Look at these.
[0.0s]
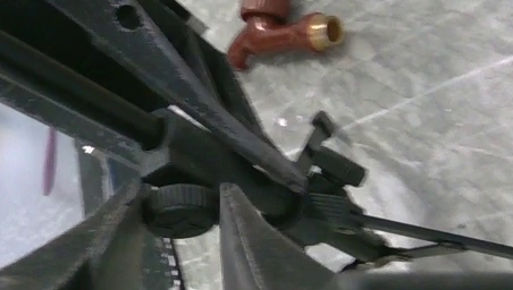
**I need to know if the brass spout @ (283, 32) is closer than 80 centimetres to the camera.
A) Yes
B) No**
A)

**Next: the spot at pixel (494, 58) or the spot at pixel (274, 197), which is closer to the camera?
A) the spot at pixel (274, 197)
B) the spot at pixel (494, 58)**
A)

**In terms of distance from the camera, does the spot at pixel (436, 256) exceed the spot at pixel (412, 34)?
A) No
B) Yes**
A)

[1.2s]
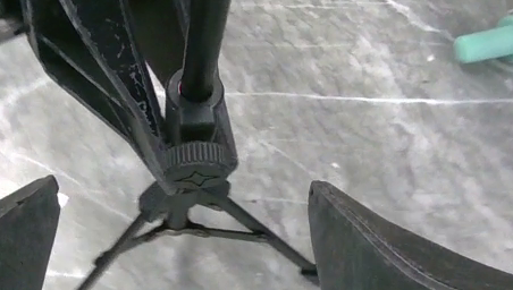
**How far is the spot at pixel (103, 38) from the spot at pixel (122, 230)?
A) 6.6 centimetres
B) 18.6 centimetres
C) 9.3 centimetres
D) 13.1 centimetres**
B)

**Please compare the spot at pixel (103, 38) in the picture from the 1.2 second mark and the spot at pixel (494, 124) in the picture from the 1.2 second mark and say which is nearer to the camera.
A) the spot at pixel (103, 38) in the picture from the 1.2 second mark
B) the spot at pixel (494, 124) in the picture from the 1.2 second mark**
A)

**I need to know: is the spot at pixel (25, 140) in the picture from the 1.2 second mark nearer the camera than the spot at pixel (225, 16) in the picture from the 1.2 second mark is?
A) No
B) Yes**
A)

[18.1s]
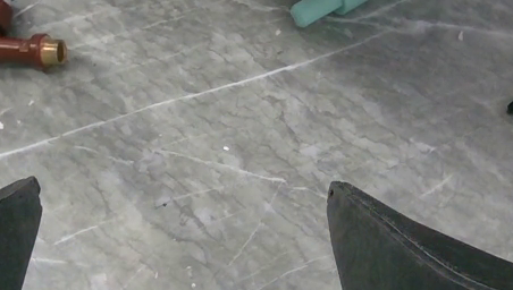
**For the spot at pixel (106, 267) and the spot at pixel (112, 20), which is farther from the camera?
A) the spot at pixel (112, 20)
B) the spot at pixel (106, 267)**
A)

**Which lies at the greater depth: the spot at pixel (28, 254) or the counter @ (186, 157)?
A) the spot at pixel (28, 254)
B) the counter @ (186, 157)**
B)

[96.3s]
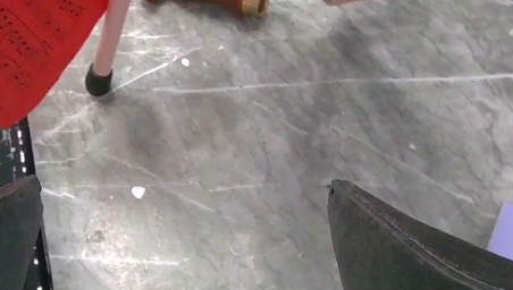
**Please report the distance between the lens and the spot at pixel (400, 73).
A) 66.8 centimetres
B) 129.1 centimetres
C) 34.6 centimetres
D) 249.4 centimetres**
C)

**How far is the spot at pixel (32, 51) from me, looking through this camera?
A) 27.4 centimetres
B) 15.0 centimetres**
A)

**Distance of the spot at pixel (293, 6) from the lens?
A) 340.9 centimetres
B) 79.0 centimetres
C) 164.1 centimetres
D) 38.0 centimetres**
D)

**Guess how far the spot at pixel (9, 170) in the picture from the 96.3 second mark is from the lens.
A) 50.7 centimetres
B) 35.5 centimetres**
B)

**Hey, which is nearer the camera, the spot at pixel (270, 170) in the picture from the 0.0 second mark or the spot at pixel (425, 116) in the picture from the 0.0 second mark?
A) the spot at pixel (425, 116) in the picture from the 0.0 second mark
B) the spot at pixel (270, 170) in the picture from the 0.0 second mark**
B)

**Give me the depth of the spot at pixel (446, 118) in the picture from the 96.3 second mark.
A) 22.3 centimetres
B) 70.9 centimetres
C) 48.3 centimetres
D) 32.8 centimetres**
D)

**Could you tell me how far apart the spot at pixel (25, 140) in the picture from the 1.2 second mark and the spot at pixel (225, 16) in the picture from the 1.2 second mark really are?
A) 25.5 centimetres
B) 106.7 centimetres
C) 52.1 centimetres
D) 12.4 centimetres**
A)

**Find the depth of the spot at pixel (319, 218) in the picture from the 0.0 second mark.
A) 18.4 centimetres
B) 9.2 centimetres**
A)

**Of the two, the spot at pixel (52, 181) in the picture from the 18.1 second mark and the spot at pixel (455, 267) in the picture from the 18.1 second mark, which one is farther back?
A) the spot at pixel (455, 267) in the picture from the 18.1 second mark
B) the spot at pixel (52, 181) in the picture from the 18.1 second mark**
B)

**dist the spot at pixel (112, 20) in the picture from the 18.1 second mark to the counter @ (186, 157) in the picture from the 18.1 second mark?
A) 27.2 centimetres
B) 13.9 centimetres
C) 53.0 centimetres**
B)

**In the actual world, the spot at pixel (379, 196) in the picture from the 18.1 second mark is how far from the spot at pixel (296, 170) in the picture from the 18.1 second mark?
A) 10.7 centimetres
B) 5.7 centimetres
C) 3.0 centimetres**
B)

